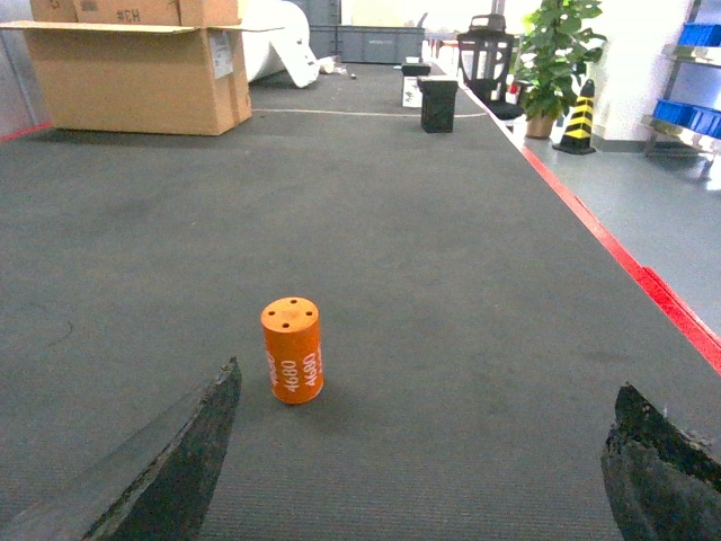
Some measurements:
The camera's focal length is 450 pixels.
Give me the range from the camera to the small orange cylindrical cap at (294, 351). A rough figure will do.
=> roughly 35cm
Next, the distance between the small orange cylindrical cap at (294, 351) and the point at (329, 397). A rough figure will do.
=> roughly 7cm
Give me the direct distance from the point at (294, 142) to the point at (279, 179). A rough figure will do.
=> roughly 29cm
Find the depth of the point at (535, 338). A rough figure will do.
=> roughly 47cm
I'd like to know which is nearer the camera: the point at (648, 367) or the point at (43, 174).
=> the point at (648, 367)
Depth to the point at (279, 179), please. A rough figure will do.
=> roughly 89cm
